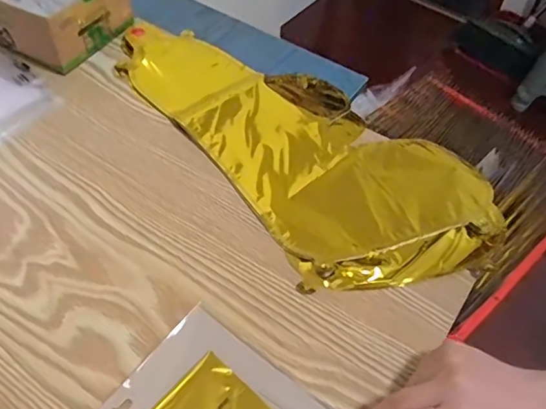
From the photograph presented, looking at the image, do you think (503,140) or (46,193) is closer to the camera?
(46,193)

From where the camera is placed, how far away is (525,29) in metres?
1.841

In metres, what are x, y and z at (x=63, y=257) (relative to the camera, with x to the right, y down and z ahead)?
(-0.177, 0.044, 0.423)

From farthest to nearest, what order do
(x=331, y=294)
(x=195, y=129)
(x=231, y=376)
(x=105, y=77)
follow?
(x=105, y=77)
(x=195, y=129)
(x=331, y=294)
(x=231, y=376)

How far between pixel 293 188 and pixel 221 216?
0.074 metres

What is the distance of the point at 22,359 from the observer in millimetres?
370

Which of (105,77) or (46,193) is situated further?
(105,77)

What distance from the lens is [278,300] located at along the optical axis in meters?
0.408

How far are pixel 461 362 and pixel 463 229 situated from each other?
15.2cm

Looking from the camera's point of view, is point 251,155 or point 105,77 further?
point 105,77

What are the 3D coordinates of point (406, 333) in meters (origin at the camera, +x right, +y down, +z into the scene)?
(0.105, 0.101, 0.393)

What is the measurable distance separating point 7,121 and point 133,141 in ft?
0.444

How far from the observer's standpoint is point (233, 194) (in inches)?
18.46

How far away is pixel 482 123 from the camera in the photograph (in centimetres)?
91.0

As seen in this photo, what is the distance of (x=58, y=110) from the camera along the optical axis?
0.533m

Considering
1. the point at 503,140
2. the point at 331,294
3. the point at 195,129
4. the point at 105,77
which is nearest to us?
the point at 331,294

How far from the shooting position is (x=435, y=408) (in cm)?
30.9

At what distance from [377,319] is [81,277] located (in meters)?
0.244

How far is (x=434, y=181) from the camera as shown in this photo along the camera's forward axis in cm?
47.7

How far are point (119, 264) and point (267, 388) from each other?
6.38 inches

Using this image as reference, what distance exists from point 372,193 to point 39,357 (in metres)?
0.308

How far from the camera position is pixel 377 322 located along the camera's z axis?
0.399 m

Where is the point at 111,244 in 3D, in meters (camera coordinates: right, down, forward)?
(-0.140, 0.034, 0.434)
